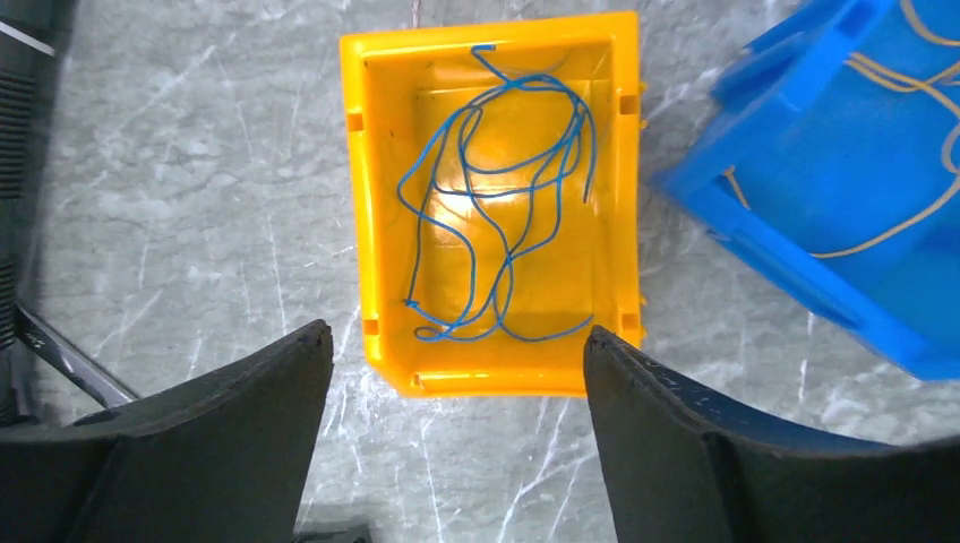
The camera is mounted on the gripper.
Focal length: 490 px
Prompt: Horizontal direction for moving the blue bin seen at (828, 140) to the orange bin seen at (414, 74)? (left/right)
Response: left

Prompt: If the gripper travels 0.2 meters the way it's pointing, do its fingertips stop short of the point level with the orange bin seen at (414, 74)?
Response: No

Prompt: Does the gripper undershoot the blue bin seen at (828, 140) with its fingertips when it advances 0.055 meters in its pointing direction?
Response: Yes

